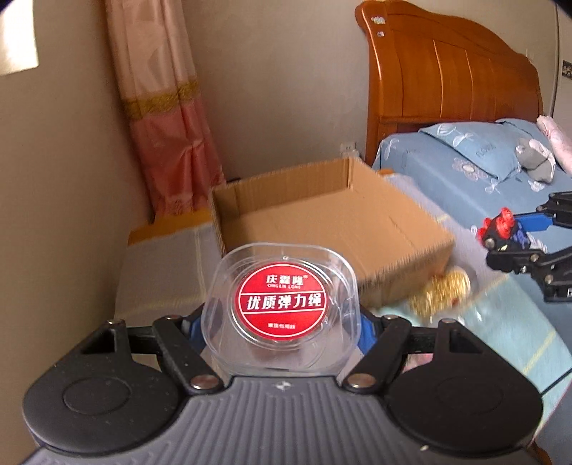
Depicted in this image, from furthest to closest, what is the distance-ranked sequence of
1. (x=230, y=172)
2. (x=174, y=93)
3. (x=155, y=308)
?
(x=230, y=172), (x=174, y=93), (x=155, y=308)

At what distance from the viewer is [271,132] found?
1061 millimetres

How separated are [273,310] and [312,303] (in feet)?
0.056

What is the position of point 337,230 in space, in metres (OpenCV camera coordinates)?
(0.079, -0.015, 0.382)

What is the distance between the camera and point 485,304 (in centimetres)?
27.1

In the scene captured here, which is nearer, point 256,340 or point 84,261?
point 256,340

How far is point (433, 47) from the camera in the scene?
821 millimetres

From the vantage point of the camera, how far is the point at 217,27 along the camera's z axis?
723mm

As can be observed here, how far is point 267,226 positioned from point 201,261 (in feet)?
0.370

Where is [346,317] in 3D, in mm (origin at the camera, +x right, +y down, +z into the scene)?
(27, 33, 109)

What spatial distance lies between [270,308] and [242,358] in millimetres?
25

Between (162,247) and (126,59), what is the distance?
0.504 meters

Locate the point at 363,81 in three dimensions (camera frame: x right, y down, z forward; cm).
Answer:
(35.6, -71.2, 100.2)

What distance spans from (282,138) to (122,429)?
45.59 inches

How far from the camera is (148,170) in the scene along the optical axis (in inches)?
28.27

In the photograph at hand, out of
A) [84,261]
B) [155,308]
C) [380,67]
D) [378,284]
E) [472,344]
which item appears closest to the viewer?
[472,344]

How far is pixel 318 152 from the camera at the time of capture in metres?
1.185

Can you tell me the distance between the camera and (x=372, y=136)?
3.400ft

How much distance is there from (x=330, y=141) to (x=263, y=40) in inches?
21.88

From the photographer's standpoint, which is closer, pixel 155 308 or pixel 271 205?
pixel 155 308

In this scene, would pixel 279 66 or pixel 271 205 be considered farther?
pixel 279 66

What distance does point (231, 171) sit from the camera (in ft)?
3.663

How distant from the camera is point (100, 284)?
37.0cm
